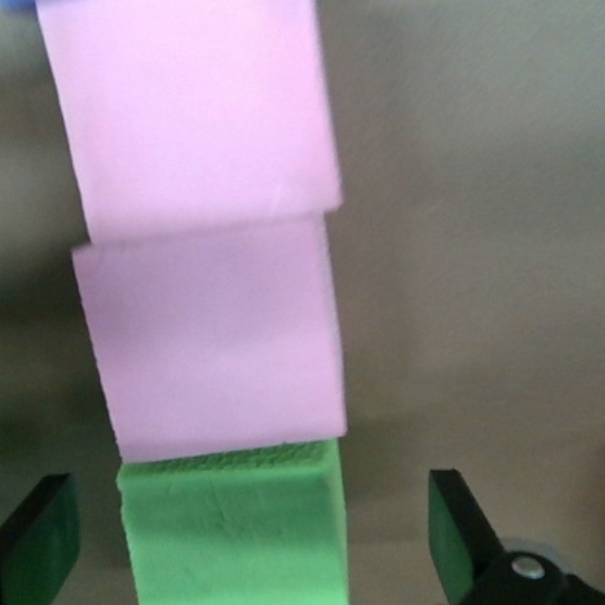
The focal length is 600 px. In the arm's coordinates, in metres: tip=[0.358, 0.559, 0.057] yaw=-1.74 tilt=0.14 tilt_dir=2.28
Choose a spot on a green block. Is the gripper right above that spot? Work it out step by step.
Green block: at (238, 545)
Spot straight below the gripper: (256, 479)
Offset right in the image ≈ -0.005 m
Offset up in the image ≈ -0.018 m
Image right, in the arm's axes = (cos(yaw), sin(yaw)) = (cos(-1.74), sin(-1.74)) = (-0.168, -0.986)
Image up, in the arm's axes = (-sin(yaw), cos(yaw)) = (0.986, -0.168)
Move = offset right × image right + offset up × image up = -0.005 × (-0.168, -0.986) + (-0.018) × (0.986, -0.168) = (-0.017, 0.008) m
Goal = tip + move = (0.358, 0.559) + (-0.017, 0.008) = (0.341, 0.567) m
Distance to move = √((-0.017)² + 0.008²) = 0.019 m
Lined up (within 0.02 m)? 0.019 < 0.02, so yes
